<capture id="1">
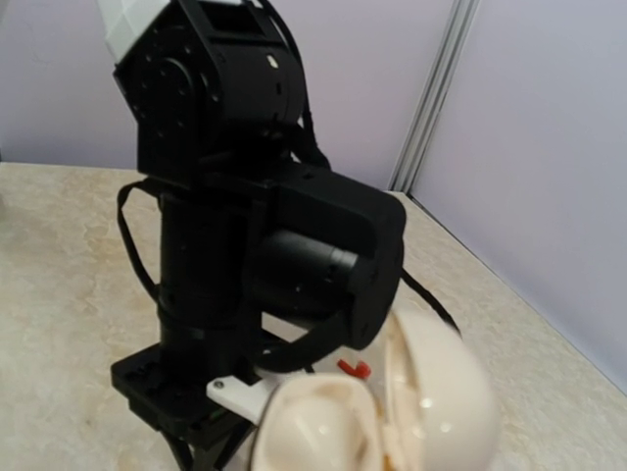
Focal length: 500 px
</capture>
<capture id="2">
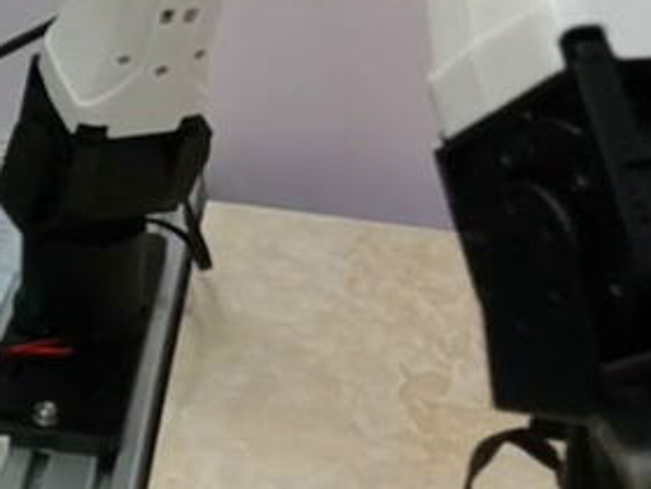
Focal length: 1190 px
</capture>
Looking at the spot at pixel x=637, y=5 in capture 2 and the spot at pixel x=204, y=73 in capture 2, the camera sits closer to the spot at pixel x=637, y=5 in capture 2.
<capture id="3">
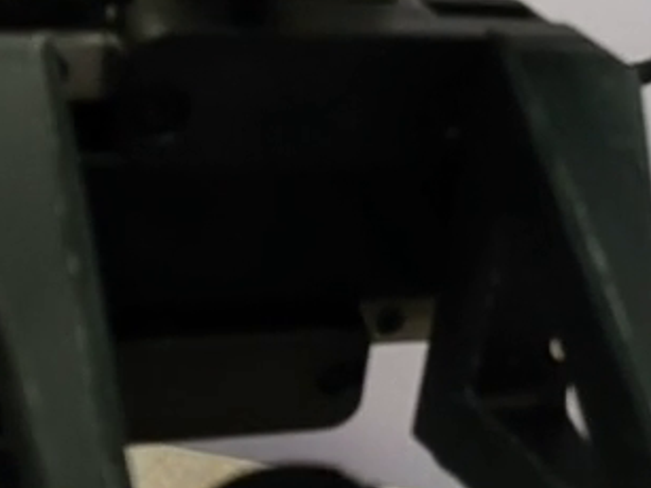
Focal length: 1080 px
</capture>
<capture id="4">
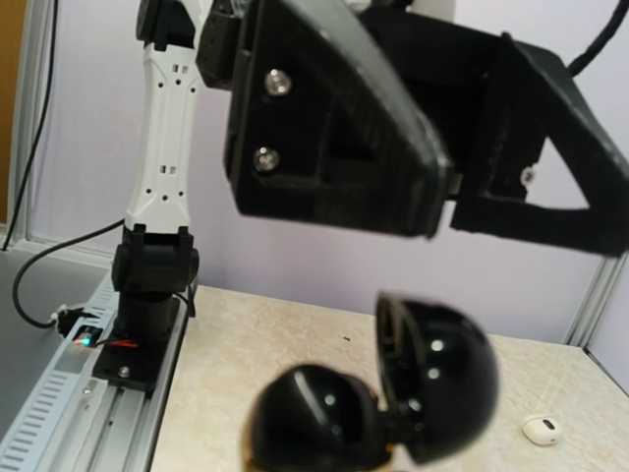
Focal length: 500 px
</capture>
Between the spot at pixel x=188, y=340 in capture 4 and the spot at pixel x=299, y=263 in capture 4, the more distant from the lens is the spot at pixel x=299, y=263 in capture 4.
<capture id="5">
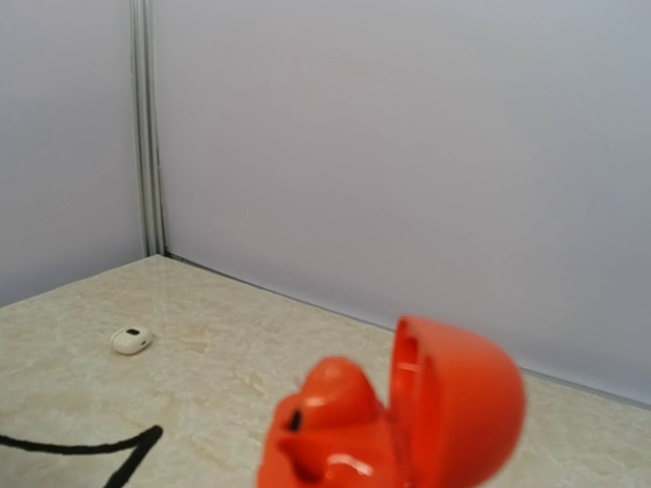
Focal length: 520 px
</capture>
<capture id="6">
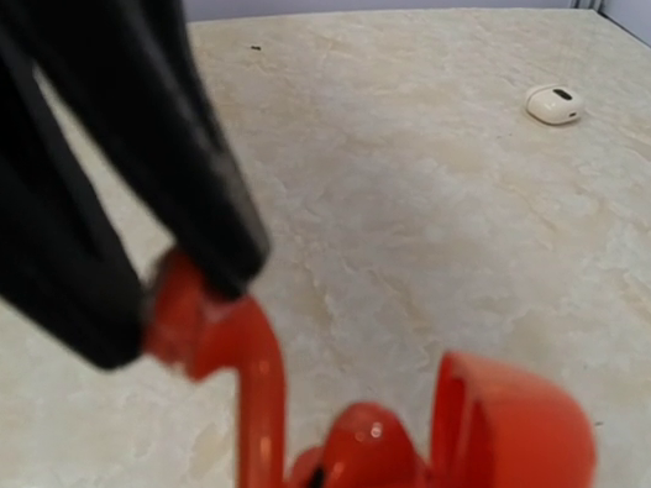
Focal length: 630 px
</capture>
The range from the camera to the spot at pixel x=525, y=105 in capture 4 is 14 centimetres.
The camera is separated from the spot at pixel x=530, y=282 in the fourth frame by 87 centimetres.
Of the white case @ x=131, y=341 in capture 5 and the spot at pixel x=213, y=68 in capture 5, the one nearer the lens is the white case @ x=131, y=341 in capture 5.
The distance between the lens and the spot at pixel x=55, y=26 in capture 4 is 65 centimetres.
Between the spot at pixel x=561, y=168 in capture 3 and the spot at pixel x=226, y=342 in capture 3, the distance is 6 centimetres.
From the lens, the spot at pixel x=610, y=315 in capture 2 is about 25 centimetres away.
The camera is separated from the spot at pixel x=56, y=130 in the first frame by 70 centimetres.
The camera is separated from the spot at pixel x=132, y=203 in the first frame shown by 64 centimetres.
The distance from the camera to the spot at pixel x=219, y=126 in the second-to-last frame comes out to 86 centimetres.
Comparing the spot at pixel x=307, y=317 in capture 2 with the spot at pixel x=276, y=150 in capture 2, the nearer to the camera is the spot at pixel x=307, y=317 in capture 2.
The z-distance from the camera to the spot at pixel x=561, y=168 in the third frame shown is 13 centimetres.
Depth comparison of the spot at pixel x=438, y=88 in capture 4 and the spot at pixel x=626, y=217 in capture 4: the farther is the spot at pixel x=438, y=88 in capture 4.
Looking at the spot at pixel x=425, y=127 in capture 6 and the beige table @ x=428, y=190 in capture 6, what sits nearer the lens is the beige table @ x=428, y=190 in capture 6.
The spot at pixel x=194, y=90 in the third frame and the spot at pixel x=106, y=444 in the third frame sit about 6 centimetres from each other.
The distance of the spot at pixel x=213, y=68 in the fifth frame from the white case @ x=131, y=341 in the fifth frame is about 47 centimetres.
